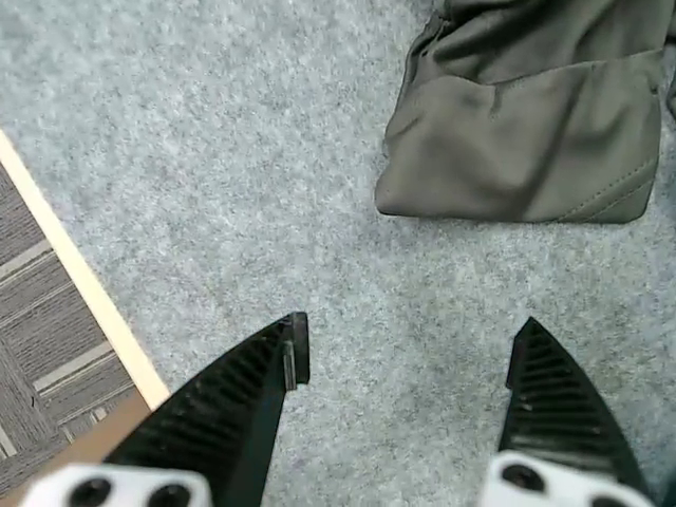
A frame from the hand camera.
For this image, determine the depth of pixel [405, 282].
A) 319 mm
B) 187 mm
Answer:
B) 187 mm
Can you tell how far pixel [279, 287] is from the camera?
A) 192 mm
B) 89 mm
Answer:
A) 192 mm
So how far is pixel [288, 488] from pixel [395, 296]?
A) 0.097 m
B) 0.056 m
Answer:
A) 0.097 m
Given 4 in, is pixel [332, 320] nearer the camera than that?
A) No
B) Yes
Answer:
A) No
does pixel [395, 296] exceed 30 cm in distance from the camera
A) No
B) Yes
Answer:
A) No
